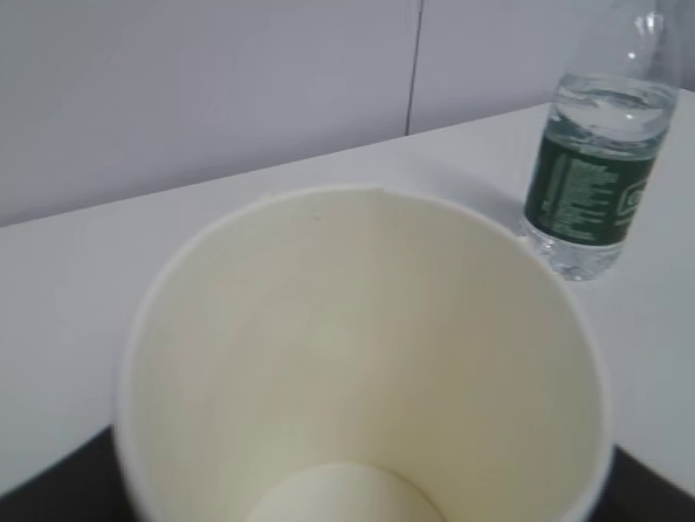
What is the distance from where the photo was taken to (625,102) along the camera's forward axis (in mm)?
266

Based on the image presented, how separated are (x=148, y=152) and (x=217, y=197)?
0.057 meters

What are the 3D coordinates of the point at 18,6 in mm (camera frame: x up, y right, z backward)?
(133, -173, -298)

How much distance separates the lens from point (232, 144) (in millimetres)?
416

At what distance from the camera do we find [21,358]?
24.4cm

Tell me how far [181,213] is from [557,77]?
43.2 cm

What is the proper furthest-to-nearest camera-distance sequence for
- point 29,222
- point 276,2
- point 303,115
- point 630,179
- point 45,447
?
1. point 303,115
2. point 276,2
3. point 29,222
4. point 630,179
5. point 45,447

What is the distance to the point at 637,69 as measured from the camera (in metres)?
0.263

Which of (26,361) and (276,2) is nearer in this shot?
(26,361)

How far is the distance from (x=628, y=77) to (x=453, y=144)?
22.1 centimetres

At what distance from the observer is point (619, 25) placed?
26.2cm

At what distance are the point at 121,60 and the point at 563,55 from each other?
0.436 metres

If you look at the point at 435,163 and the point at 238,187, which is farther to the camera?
the point at 435,163

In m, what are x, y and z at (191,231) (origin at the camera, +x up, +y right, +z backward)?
(0.018, -0.091, -0.336)

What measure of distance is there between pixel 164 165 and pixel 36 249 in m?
0.110

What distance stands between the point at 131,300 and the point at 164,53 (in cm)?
16.6

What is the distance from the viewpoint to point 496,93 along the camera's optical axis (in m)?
0.553

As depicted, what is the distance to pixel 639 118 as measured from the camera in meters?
0.268

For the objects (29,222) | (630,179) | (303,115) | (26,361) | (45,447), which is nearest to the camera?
(45,447)

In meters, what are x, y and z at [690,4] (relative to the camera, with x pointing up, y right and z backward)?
(0.294, 0.393, -0.653)

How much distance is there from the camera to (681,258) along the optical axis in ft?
1.153

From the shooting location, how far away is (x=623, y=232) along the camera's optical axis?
0.996ft

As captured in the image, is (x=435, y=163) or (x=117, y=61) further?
(x=435, y=163)
